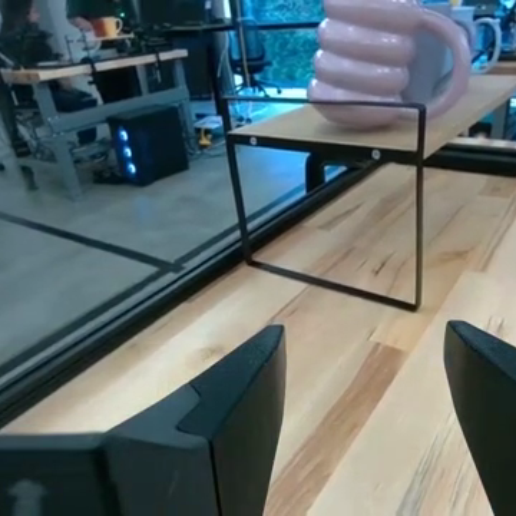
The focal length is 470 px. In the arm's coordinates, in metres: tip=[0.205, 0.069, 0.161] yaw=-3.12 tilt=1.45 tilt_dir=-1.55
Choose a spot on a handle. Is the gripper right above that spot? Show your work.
Handle: at (440, 26)
Where the gripper would land: below the image
Error right in the image: about 0.087 m
Error up in the image: about 0.324 m
Image right, in the arm's axes = (cos(yaw), sin(yaw)) = (cos(-3.12), sin(-3.12)) = (-1.000, -0.022)
Image up, in the arm's axes = (-sin(yaw), cos(yaw)) = (0.022, -1.000)
Move = error right * image right + error up * image up = 0.087 * (-1.000, -0.022) + 0.324 * (0.022, -1.000) = (-0.080, -0.326) m
Goal = tip + move = (0.205, 0.069) + (-0.080, -0.326) = (0.125, -0.257) m
Length of the move = sqrt((-0.080)^2 + (-0.326)^2) = 0.336 m
Lined up (within 0.02 m)? 0.336 >= 0.02, so no
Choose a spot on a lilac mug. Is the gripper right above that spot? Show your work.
Lilac mug: at (370, 27)
Where the gripper would land: below the image
Error right in the image: about 0.032 m
Error up in the image: about 0.338 m
Image right, in the arm's axes = (cos(yaw), sin(yaw)) = (cos(-3.12), sin(-3.12)) = (-1.000, -0.022)
Image up, in the arm's axes = (-sin(yaw), cos(yaw)) = (0.022, -1.000)
Move = error right * image right + error up * image up = 0.032 * (-1.000, -0.022) + 0.338 * (0.022, -1.000) = (-0.025, -0.339) m
Goal = tip + move = (0.205, 0.069) + (-0.025, -0.339) = (0.180, -0.270) m
Length of the move = sqrt((-0.025)^2 + (-0.339)^2) = 0.340 m
Lined up (within 0.02 m)? 0.340 >= 0.02, so no
